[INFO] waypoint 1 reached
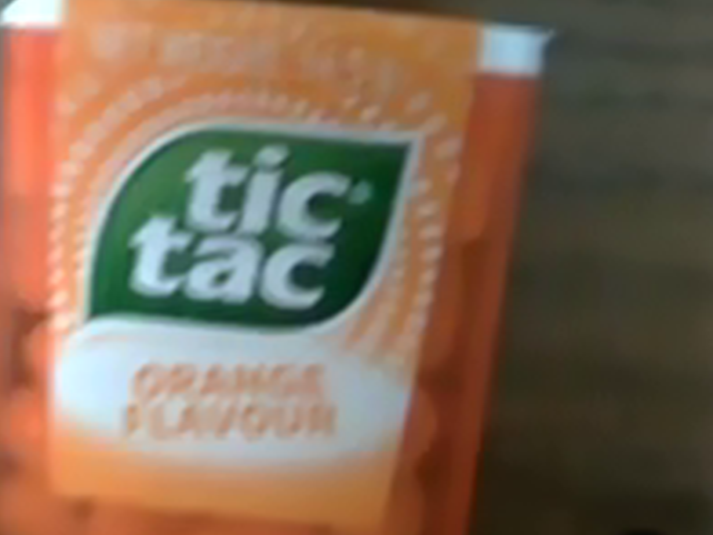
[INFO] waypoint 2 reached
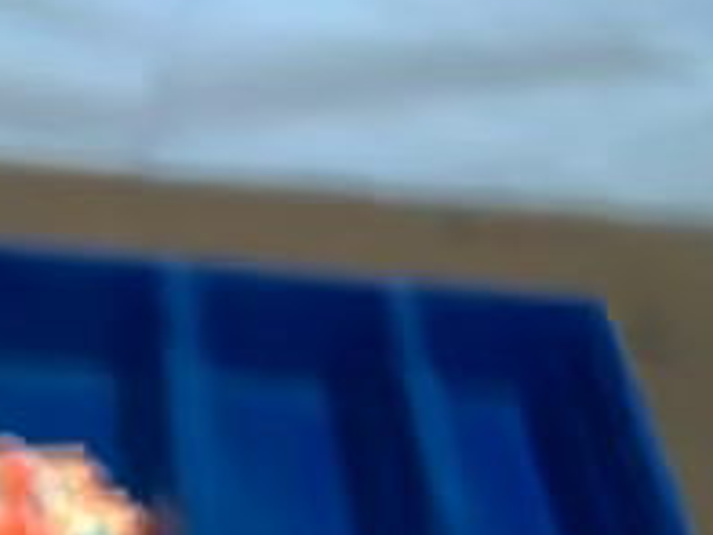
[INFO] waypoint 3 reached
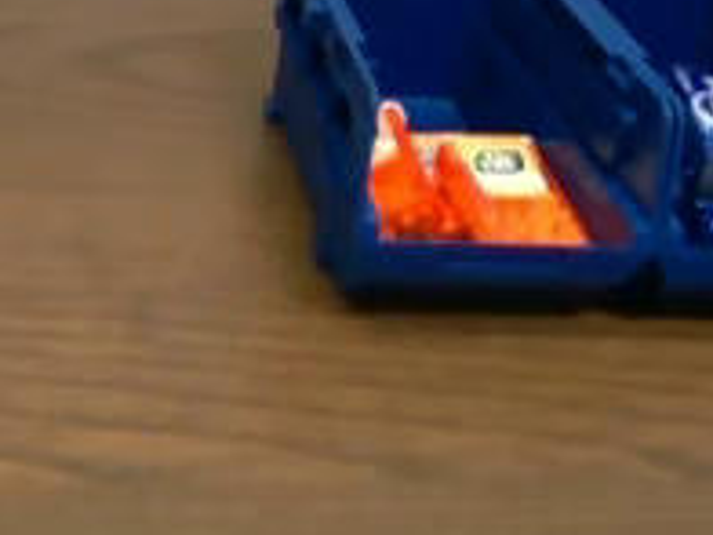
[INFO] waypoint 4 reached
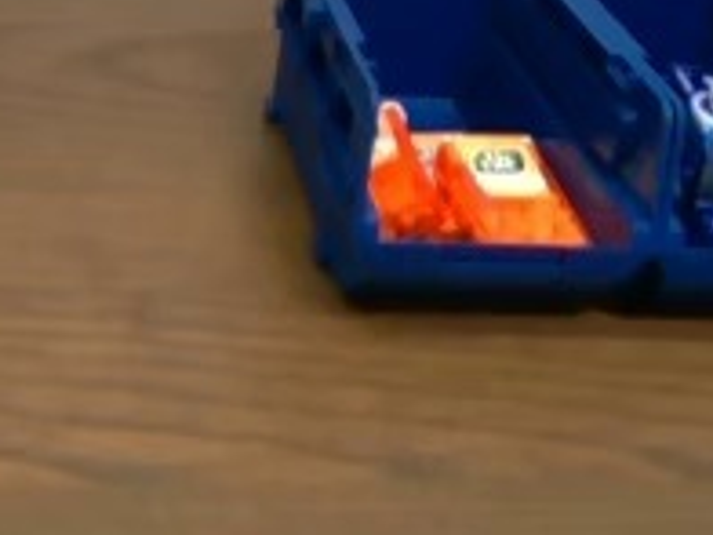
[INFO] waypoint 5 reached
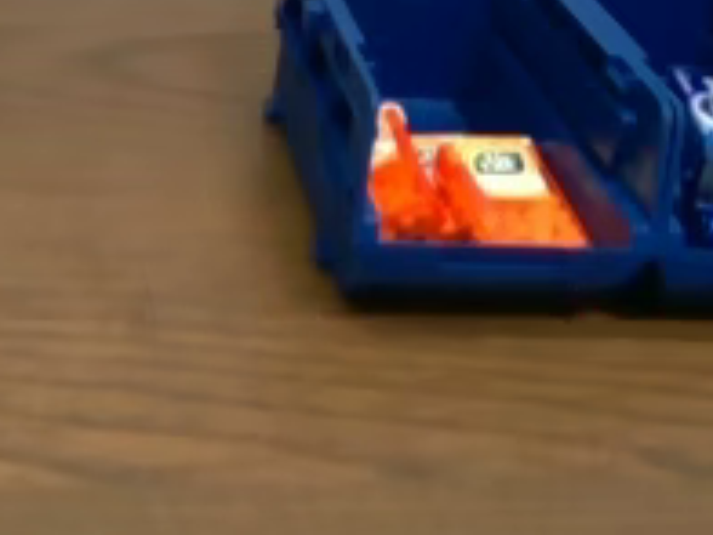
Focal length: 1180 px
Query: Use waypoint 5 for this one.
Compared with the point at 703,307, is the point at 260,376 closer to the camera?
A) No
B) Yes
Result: B
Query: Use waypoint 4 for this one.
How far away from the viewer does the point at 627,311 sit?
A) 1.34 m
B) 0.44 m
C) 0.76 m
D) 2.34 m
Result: B
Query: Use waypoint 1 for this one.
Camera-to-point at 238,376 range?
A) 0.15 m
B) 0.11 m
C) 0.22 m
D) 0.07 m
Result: D
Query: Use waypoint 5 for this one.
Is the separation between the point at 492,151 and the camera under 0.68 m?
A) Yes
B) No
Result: A
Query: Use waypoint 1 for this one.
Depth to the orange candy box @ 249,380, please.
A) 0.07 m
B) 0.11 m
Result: A
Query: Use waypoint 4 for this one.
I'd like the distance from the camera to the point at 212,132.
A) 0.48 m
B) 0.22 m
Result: A
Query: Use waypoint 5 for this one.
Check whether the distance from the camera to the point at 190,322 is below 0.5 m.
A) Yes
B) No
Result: A
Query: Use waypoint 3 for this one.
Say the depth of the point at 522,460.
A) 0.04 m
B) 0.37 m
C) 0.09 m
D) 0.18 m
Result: B
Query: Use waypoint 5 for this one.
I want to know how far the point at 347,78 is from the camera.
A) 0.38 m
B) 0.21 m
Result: A
